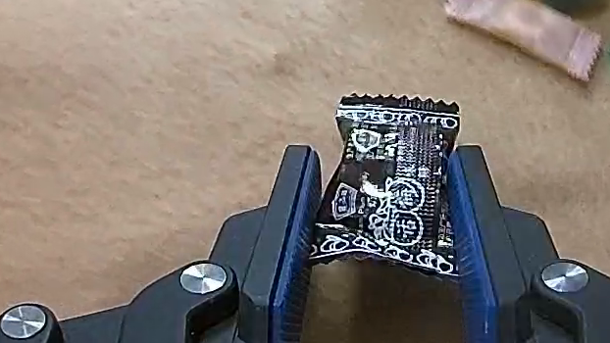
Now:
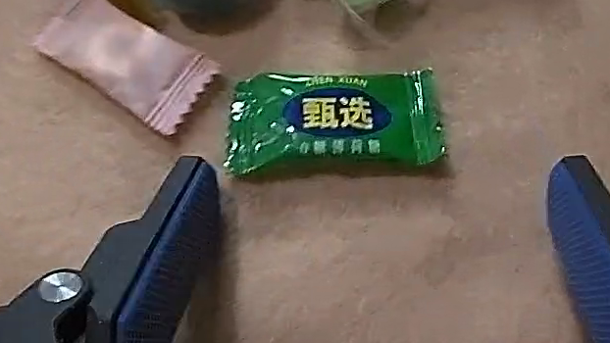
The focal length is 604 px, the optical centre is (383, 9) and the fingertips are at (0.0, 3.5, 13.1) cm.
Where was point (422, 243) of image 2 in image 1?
out of view
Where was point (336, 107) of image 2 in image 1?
out of view
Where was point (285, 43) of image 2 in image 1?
out of view
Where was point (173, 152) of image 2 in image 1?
[585, 93]
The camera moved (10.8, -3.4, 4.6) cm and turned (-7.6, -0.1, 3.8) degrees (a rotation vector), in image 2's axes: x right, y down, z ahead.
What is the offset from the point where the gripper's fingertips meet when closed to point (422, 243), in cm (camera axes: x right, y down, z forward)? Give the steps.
Match in image 1: out of view, so can't triangulate
Estimated depth ≈ 11.8 cm
Right of the camera ≈ 0.8 cm
Down from the camera ≈ 4.8 cm
From the fingertips = (right, down, depth) − fingertips = (0.8, 4.8, 11.8) − (0.0, 3.5, 13.1) = (0.8, 1.3, -1.3) cm
Between the fingers? yes
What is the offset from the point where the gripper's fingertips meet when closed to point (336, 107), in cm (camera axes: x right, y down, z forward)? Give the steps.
Match in image 1: out of view, so can't triangulate
Estimated depth ≈ 13.1 cm
Right of the camera = (x − centre x) × depth / focal length = (336 − 383) × 13.1 / 604 = -1.0 cm
Down from the camera = (y − centre y) × depth / focal length = (107 − 9) × 13.1 / 604 = 2.1 cm
From the fingertips = (right, down, depth) − fingertips = (-1.0, 2.1, 13.1) − (0.0, 3.5, 13.1) = (-1.0, -1.4, 0.0) cm
Between the fingers? maybe
